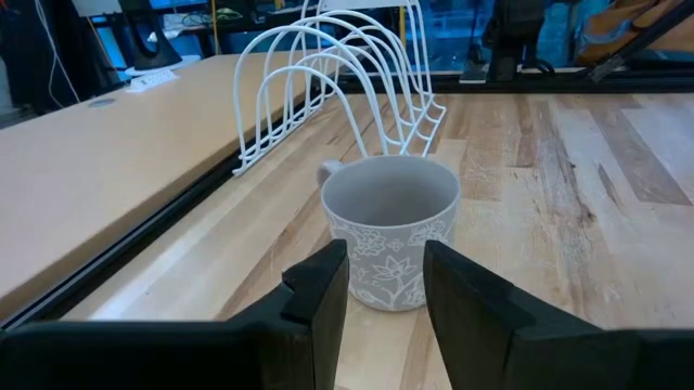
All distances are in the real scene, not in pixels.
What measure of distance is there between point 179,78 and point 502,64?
1.046 metres

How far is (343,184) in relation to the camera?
0.283m

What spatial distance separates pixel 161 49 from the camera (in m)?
1.890

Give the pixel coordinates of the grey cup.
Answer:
[392,226]

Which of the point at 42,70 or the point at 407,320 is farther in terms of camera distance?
the point at 42,70

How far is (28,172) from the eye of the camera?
627 millimetres

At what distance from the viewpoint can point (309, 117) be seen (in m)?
0.664

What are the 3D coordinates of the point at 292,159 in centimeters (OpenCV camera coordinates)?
(-8.8, -5.8, 53.0)

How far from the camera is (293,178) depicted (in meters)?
0.482

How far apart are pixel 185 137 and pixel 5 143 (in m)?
0.488

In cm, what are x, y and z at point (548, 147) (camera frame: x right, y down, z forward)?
(26.5, -6.8, 46.7)

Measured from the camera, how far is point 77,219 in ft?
1.511

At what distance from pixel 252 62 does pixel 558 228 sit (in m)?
1.213

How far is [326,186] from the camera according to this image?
273 mm

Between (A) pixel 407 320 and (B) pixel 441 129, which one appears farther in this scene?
(B) pixel 441 129

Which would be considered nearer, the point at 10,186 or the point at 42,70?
the point at 10,186

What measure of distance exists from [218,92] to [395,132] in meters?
0.611

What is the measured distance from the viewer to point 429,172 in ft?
0.912
